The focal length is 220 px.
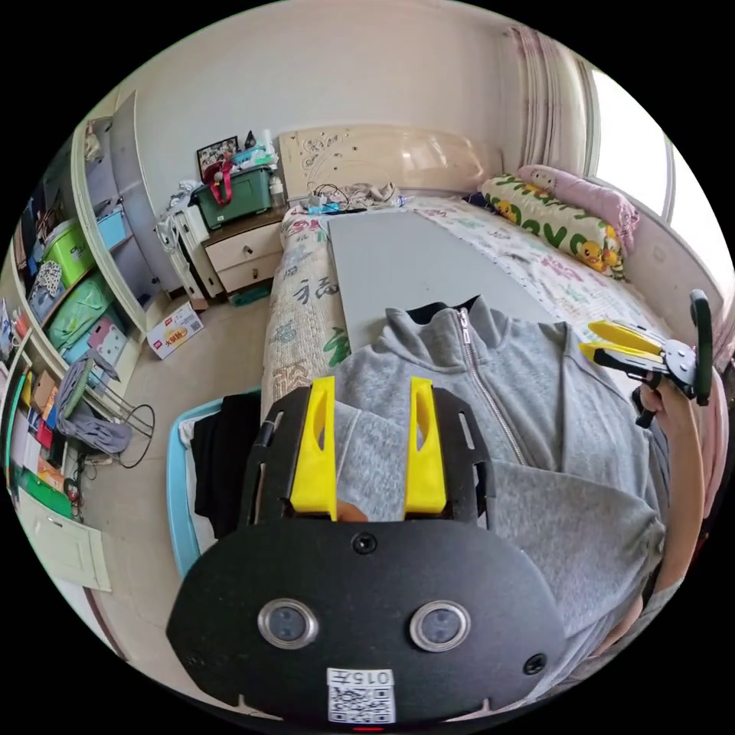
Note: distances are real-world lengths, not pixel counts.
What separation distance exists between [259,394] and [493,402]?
35.39 inches

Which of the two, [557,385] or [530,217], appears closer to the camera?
[557,385]

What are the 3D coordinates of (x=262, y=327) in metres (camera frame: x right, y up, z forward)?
(-1.066, 0.477, 1.961)

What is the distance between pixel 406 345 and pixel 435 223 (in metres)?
1.38

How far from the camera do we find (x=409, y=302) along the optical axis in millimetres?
678

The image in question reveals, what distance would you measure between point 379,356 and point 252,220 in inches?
94.61

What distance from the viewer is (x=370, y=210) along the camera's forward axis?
1668 millimetres

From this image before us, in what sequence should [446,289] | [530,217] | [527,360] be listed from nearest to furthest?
[527,360] < [446,289] < [530,217]

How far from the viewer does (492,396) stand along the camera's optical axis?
0.45 metres

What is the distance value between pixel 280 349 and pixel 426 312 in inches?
18.07

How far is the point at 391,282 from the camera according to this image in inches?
30.02

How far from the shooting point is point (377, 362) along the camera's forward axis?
1.672 ft

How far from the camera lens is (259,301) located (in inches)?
88.05

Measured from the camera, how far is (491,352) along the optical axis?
1.691 ft

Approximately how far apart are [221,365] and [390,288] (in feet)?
5.79

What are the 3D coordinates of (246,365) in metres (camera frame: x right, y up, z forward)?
(-1.068, 0.084, 1.691)

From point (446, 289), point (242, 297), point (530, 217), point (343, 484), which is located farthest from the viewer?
point (242, 297)

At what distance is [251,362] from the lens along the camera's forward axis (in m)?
1.71

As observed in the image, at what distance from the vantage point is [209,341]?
6.316 ft

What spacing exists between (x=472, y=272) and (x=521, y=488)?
850 mm

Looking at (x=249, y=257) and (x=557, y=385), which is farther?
(x=249, y=257)

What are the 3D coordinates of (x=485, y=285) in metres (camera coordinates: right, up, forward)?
(0.463, 0.356, 0.744)

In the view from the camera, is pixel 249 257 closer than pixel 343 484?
No
